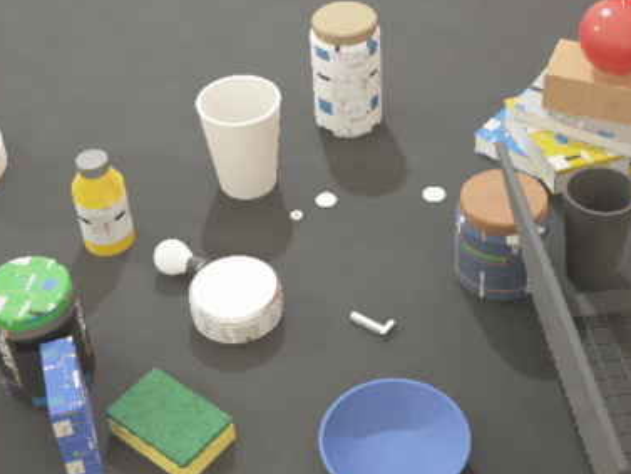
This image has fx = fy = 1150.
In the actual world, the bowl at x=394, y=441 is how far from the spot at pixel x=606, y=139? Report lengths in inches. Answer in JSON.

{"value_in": 15.4}

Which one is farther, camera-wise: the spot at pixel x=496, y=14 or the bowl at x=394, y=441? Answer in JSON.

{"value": "spot at pixel x=496, y=14"}

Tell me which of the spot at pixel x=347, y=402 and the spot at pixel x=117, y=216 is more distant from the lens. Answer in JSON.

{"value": "spot at pixel x=117, y=216"}

